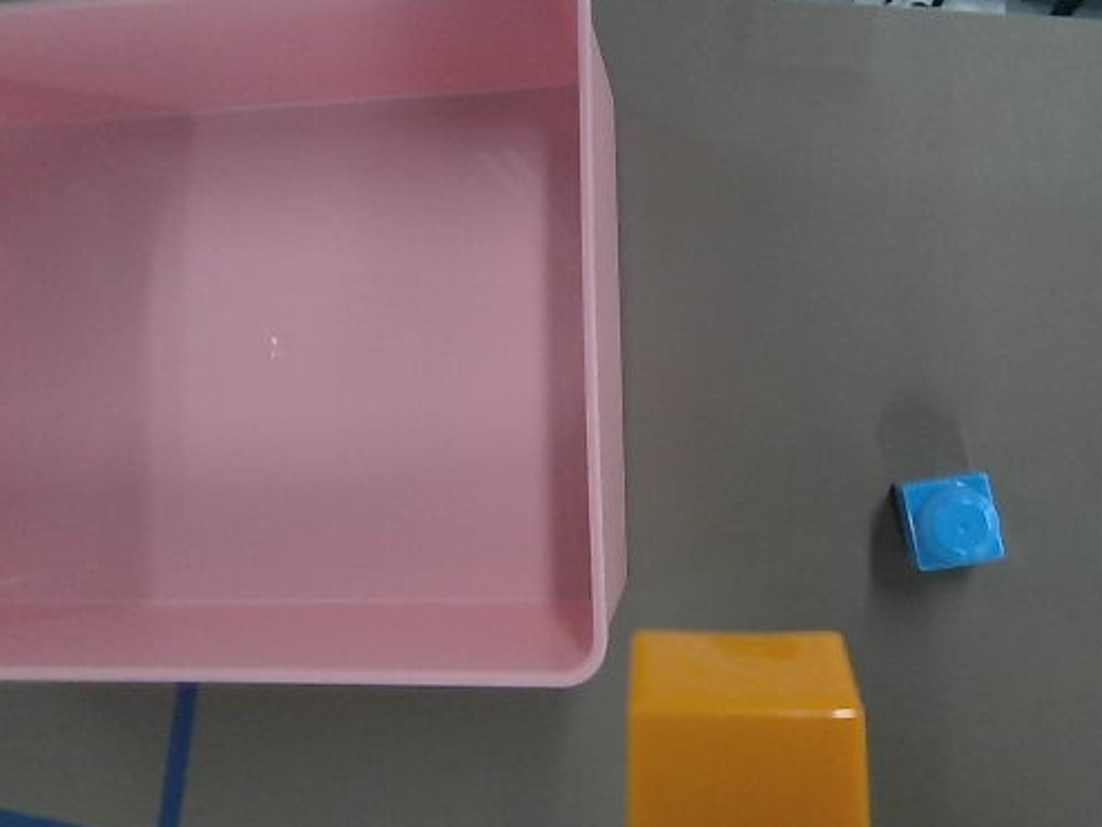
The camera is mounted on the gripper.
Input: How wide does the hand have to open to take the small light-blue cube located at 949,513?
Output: 0.035 metres.
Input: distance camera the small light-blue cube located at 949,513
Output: 0.362 metres.
